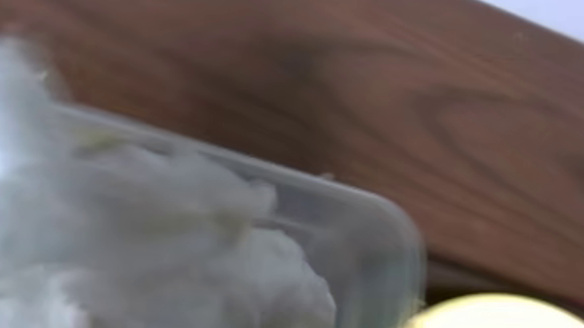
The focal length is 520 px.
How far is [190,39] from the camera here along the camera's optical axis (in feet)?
0.977

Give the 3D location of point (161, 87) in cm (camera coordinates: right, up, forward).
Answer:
(-7.1, 4.1, 28.1)

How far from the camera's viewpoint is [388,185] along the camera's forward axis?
296 millimetres

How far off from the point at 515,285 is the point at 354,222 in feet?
0.320

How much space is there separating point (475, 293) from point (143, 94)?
207mm

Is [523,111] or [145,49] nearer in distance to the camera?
[145,49]

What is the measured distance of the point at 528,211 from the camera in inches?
12.42

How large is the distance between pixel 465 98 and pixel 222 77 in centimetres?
15.2

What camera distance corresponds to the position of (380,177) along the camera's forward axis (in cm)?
29.7

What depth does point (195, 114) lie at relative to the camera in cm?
28.0

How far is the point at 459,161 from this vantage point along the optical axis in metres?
0.316

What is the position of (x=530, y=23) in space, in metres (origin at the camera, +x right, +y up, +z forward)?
(0.163, 0.096, 0.376)

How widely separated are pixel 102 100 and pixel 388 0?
0.638 feet

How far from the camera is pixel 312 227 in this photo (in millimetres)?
273

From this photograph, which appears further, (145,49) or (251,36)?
(251,36)

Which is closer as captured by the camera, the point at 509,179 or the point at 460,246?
the point at 460,246

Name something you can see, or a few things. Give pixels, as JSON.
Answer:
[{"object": "crumpled white tissue", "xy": [105, 254]}]

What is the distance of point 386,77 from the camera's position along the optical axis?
325mm
